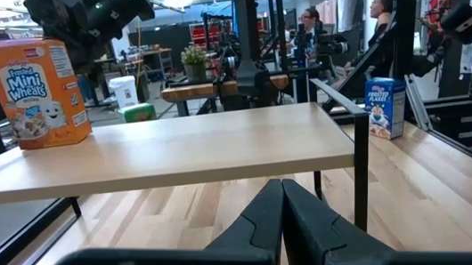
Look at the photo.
Operator: depth of the upright orange cardboard cereal box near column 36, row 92
In millimetres, please.
Robot: 332
Operator: What side-to-side motion aligns the claw with the upright orange cardboard cereal box (millimetres)?
Robot: left: 268
